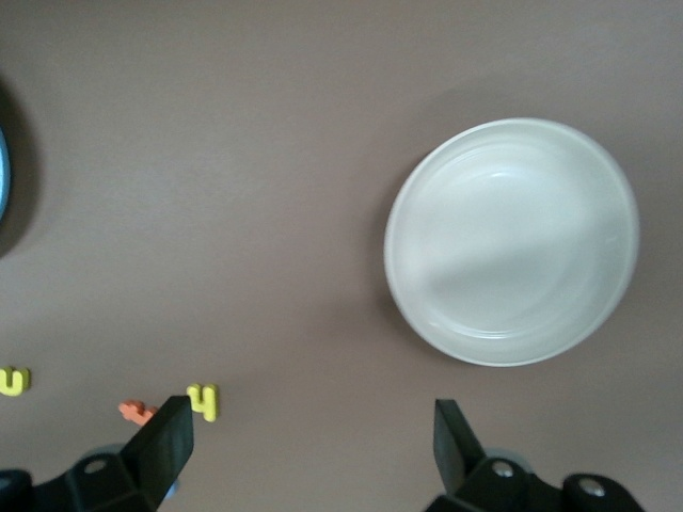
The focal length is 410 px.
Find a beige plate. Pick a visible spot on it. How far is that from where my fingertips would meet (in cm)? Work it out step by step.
Where the fingertips would meet: pixel (317, 407), depth: about 16.4 cm
Beige plate: pixel (512, 240), depth: about 34.3 cm
Ahead = object depth - fingertip depth = 34.3 - 16.4 = 17.9 cm
Right of the fingertips: about 15.1 cm
Down from the fingertips: about -7.4 cm
Straight-line distance = sqrt(ahead^2 + right^2 + down^2) = sqrt(17.9^2 + 15.1^2 + (-7.4)^2) = 24.6 cm
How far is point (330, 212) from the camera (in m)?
0.35
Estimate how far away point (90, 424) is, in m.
0.38
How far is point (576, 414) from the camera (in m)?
0.38
